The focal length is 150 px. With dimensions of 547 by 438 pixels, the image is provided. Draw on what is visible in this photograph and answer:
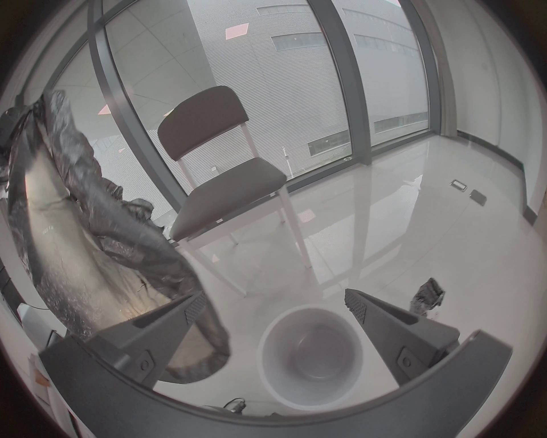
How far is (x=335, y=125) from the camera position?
1.01 m

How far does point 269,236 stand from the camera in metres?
0.88

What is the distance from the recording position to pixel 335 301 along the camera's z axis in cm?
48.5

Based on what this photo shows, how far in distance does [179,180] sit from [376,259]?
1.29 metres

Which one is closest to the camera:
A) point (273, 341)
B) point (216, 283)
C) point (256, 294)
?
point (273, 341)

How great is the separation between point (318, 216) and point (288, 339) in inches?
26.03

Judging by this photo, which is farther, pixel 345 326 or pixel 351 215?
pixel 351 215

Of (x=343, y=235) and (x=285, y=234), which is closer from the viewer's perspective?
(x=343, y=235)

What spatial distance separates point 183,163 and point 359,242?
91.3 centimetres

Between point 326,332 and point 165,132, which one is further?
point 165,132

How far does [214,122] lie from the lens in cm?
52.7

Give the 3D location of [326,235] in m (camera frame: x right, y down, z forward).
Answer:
(0.277, 0.082, 0.735)

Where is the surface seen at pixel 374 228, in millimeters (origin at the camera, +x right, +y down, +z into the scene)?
(506, 46, 649)

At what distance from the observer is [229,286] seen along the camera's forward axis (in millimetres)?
571

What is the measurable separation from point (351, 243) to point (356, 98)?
1012 mm

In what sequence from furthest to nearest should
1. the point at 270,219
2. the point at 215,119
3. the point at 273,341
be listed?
1. the point at 270,219
2. the point at 215,119
3. the point at 273,341

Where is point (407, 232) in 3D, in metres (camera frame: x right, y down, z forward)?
(0.640, 0.063, 0.550)

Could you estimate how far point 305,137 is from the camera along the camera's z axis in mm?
1020

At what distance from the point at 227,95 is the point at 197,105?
0.440 feet

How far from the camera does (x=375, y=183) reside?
0.89 m

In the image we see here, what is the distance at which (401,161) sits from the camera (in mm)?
958

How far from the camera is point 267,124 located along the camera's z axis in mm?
918

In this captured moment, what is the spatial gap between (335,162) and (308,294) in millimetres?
1065
